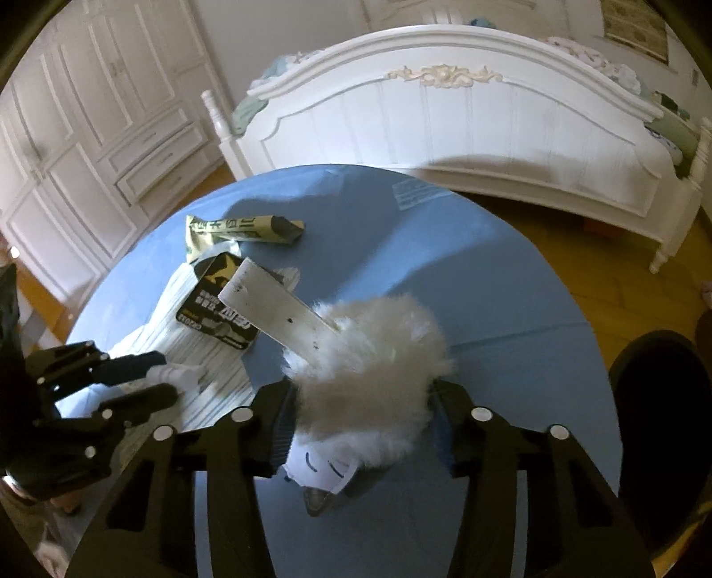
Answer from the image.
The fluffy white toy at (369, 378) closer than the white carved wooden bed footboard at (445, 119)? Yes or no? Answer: yes
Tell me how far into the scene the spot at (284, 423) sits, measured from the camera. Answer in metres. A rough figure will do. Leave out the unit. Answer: 0.08
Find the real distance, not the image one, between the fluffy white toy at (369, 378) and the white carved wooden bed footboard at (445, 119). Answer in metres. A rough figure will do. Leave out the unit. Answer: 0.84
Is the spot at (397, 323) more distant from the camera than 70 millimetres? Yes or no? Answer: yes
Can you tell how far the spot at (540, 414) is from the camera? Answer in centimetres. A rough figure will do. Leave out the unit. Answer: 10
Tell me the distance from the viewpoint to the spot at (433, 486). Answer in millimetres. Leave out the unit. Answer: 92
